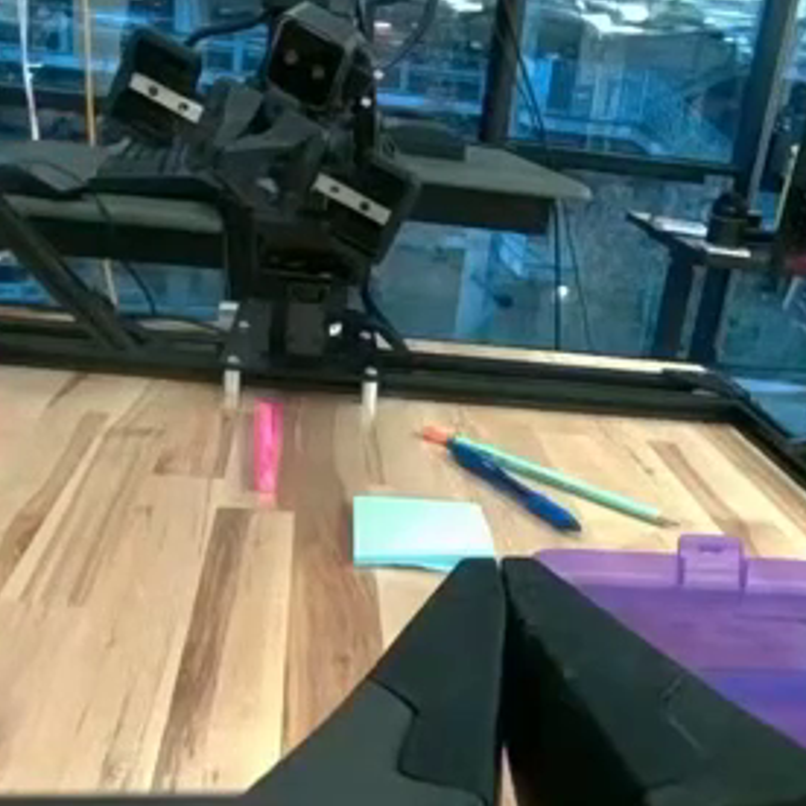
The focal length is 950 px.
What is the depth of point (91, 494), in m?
0.533
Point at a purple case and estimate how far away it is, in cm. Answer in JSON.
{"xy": [772, 617], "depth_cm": 49.3}
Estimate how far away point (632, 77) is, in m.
3.609
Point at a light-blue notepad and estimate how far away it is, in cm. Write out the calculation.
Pixel: (416, 532)
Opposite edges: (354, 532), (489, 532)
Span in the image = 489 - 354 = 135 px
Actual span: about 7.7 cm
Depth = focal length * actual span / span in the image = 950 * 7.7 / 135 = 54.2 cm
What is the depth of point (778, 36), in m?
3.550
